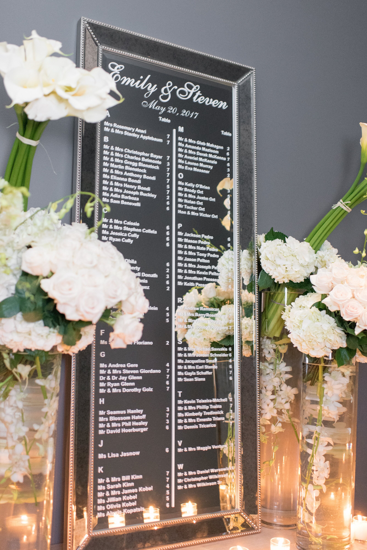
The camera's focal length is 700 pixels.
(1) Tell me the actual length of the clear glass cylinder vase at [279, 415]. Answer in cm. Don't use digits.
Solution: fifty centimetres
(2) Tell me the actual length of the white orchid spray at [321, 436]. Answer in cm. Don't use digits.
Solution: thirty-five centimetres
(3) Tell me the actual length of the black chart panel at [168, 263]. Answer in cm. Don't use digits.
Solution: eighty-seven centimetres
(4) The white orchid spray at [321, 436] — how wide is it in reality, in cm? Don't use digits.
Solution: nine centimetres
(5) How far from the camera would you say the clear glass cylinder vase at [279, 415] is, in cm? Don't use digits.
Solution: one hundred forty-five centimetres
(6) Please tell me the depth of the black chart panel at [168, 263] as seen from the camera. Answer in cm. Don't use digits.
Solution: one hundred thirty-seven centimetres
